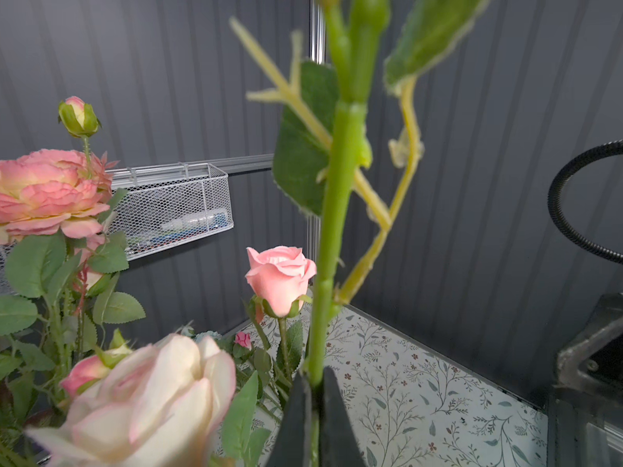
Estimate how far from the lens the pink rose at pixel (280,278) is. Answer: 20.9 centimetres
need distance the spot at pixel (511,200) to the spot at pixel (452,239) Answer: 14.8 centimetres
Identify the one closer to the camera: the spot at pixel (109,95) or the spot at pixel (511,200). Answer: The spot at pixel (109,95)
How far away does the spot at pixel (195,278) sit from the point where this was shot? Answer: 67.7 centimetres
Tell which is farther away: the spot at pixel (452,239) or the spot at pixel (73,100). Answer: The spot at pixel (452,239)
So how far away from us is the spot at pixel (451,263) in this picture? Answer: 67.3 centimetres
